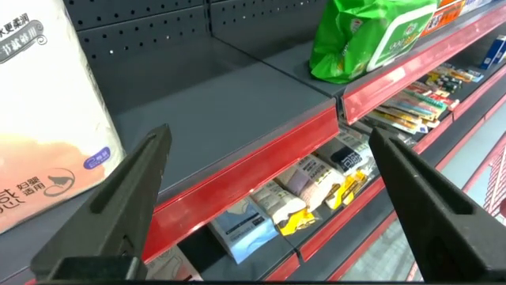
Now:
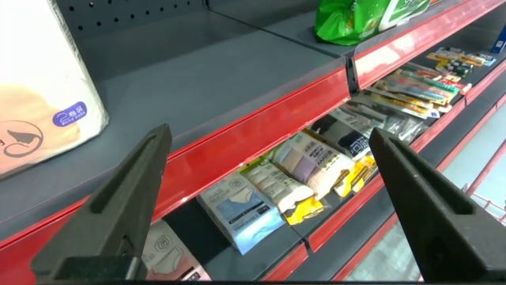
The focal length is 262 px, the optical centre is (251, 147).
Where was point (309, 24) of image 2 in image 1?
[305, 57]
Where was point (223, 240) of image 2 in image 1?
[220, 250]
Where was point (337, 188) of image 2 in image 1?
[328, 201]
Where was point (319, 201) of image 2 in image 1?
[311, 213]
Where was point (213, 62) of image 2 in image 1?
[217, 97]
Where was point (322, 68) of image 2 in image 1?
[313, 109]
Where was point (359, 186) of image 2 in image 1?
[349, 199]
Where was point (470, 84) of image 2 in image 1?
[457, 100]
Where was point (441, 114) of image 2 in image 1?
[429, 129]
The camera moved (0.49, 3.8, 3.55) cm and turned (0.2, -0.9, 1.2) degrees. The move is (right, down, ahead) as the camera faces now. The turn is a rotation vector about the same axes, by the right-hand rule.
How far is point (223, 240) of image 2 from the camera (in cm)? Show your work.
In image 1: (220, 250)
Lens distortion: small
With the camera's turn undone = (220, 250) rotated by (-0.2, 0.9, -1.2) degrees = (226, 251)
Disparity in y = 251 - 240 = 11 px
Pixels from centre = 251 - 147 = 104 px
Depth = (focal length × move down - pixels from centre × move ahead) / disparity = (262 × 3.8 - 104 × 3.55) / 11 = (995.6 - 369.2) / 11 = 626.4 / 11 = 56.9 cm
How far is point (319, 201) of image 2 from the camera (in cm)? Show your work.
In image 1: (311, 213)
Lens distortion: small
With the camera's turn undone = (311, 213) rotated by (-0.2, 0.9, -1.2) degrees = (317, 213)
Disparity in y = 213 - 201 = 12 px
Pixels from centre = 213 - 147 = 66 px
Depth = (focal length × move down - pixels from centre × move ahead) / disparity = (262 × 3.8 - 66 × 3.55) / 12 = (995.6 - 234.3) / 12 = 761.3 / 12 = 63.4 cm
